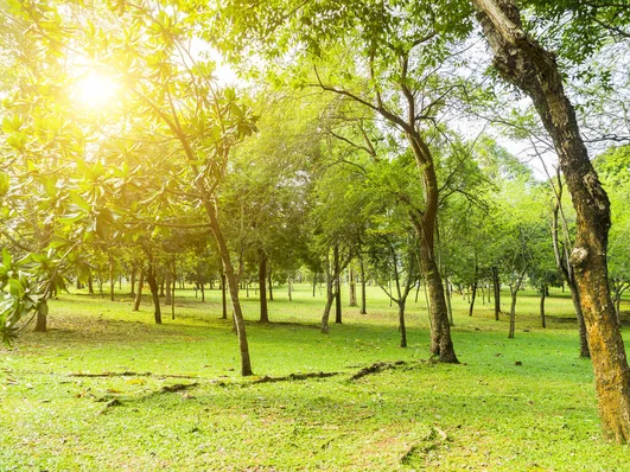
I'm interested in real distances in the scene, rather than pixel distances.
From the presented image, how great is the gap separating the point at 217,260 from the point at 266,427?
64.1ft

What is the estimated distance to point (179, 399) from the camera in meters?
6.66

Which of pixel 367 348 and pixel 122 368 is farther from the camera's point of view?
pixel 367 348

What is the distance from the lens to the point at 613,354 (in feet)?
16.2

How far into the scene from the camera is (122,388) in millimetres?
7302

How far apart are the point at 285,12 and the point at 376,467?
7.58m

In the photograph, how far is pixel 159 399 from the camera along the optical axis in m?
6.64

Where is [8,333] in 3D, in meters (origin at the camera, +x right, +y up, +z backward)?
(-2.28, -0.73, -3.07)

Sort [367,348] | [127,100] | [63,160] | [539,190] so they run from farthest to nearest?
1. [539,190]
2. [367,348]
3. [127,100]
4. [63,160]

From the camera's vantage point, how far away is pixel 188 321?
2565 centimetres

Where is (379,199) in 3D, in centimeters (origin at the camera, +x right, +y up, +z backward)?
(209, 118, -1387)

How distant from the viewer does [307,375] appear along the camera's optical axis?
9.30m

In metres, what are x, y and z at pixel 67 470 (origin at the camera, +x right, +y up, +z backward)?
(-2.36, -2.23, -3.94)

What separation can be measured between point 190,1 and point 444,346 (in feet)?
35.4

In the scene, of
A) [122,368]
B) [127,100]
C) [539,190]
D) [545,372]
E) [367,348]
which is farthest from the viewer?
[539,190]

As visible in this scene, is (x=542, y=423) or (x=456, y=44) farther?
(x=456, y=44)

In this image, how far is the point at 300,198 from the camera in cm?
1996

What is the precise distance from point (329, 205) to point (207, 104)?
989 cm

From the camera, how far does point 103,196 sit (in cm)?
345

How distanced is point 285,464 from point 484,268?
3561 centimetres

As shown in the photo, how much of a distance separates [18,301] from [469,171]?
13340mm

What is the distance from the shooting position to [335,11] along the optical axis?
7105 millimetres

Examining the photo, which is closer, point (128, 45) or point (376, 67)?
point (128, 45)
